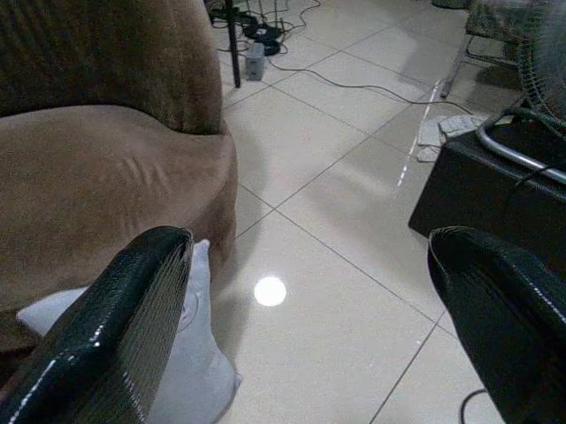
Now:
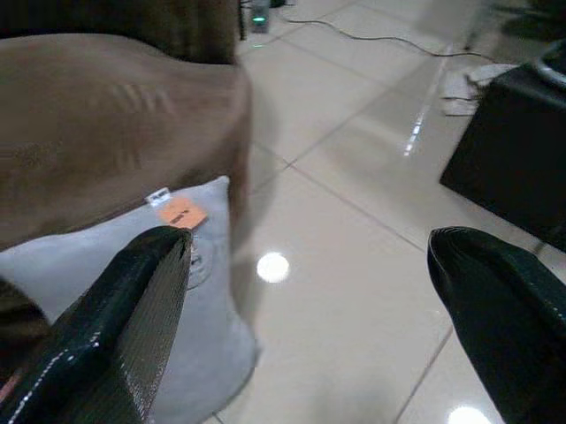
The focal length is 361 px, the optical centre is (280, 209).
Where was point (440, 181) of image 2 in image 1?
[409, 225]
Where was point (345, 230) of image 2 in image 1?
[321, 270]
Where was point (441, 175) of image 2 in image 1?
[410, 219]
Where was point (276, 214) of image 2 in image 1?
[260, 255]
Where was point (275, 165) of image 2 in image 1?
[261, 209]
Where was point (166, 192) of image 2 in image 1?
hidden
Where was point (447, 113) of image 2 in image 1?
[419, 159]
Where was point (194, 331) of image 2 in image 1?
[178, 367]
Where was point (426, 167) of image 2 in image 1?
[397, 211]
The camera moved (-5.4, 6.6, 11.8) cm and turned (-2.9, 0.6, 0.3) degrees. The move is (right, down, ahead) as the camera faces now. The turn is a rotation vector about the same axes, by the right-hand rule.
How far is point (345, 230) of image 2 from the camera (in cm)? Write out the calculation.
In image 1: (321, 270)
Lens distortion: small
Corrected for the turn = (321, 270) rotated by (2.9, -0.6, -0.3) degrees = (317, 251)
Shift in x = 317 - 345 = -28 px
Pixels from centre = 317 - 280 = 37 px
Depth = (focal length × move right - pixels from centre × move ahead) / shift = (361 × (-5.4) - 37 × 11.8) / (-28) = (-1949.4 - 436.6) / (-28) = -2386 / (-28) = 85.2 cm
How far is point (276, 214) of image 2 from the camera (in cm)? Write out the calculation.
In image 1: (260, 255)
Lens distortion: small
Corrected for the turn = (260, 255) rotated by (2.9, -0.6, -0.3) degrees = (257, 237)
Shift in y = 237 - 214 = 23 px
Pixels from centre = 237 - 209 = 28 px
Depth = (focal length × move down - pixels from centre × move ahead) / shift = (361 × 6.6 - 28 × 11.8) / 23 = (2382.6 - 330.4) / 23 = 2052.2 / 23 = 89.2 cm
